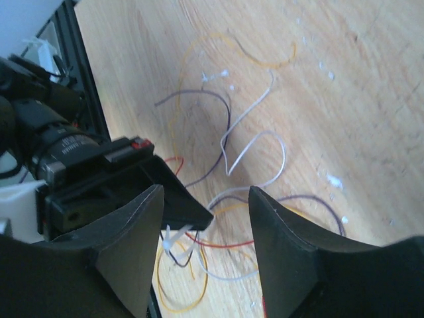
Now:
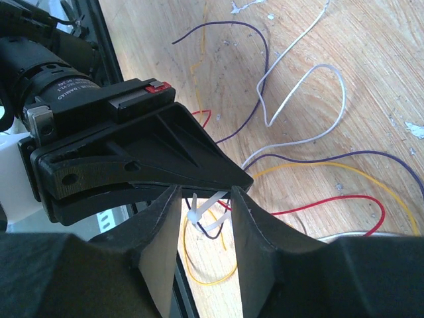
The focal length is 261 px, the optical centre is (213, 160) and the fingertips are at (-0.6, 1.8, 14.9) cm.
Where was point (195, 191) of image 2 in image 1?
[168, 223]
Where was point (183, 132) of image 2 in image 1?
[160, 178]
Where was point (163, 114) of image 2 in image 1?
[144, 165]
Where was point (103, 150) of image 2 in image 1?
[99, 194]
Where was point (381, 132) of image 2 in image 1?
[311, 181]
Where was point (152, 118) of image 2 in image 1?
[135, 167]
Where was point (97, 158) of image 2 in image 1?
[95, 202]
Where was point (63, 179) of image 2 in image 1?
[69, 217]
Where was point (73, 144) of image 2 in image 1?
[77, 189]
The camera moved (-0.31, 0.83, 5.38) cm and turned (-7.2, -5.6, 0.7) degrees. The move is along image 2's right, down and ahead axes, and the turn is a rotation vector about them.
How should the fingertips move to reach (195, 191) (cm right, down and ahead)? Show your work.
Match in image 1: (168, 223)
Lens distortion: small
Corrected for the turn = (168, 223) rotated by (7.2, 5.6, -0.7) degrees = (195, 189)
Disparity in y = 189 - 191 = -2 px, too small to triangulate
Estimated depth ≈ 17.0 cm
Right of the camera = (x - centre x) * depth / focal length = (195 - 213) * 17.0 / 261 = -1.2 cm
Down from the camera = (y - centre y) * depth / focal length = (191 - 160) * 17.0 / 261 = 2.0 cm
From the fingertips = (right, down, depth) - fingertips = (-1.2, 2.0, 17.0) - (-0.6, 1.8, 14.9) = (-0.6, 0.2, 2.1) cm
Between the fingers? maybe
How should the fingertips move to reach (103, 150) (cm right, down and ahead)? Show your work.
Match in image 1: (99, 194)
Lens distortion: small
Corrected for the turn = (99, 194) rotated by (7.2, 5.6, -0.7) degrees = (129, 162)
Disparity in x = 129 - 103 = 26 px
Pixels from centre = 129 - 213 = -84 px
Depth = (focal length * move right - pixels from centre * move ahead) / disparity = (261 * (-0.31) - (-84) * 5.38) / 26 = (-80.91 - (-451.92)) / 26 = 371.01 / 26 = 14.3 cm
Right of the camera = (x - centre x) * depth / focal length = (103 - 213) * 14.3 / 261 = -6.0 cm
Down from the camera = (y - centre y) * depth / focal length = (150 - 160) * 14.3 / 261 = -0.5 cm
From the fingertips = (right, down, depth) - fingertips = (-6.0, -0.5, 14.3) - (-0.6, 1.8, 14.9) = (-5.4, -2.3, -0.6) cm
Between the fingers? no
